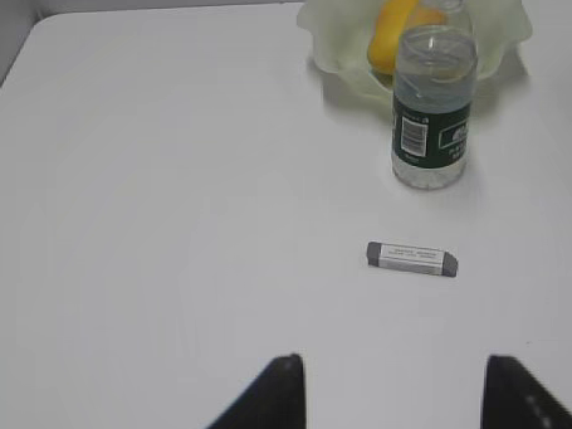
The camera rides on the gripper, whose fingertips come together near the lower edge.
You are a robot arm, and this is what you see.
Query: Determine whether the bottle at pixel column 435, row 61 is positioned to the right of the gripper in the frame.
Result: Yes
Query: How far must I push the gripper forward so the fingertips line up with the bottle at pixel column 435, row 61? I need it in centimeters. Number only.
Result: 32.6
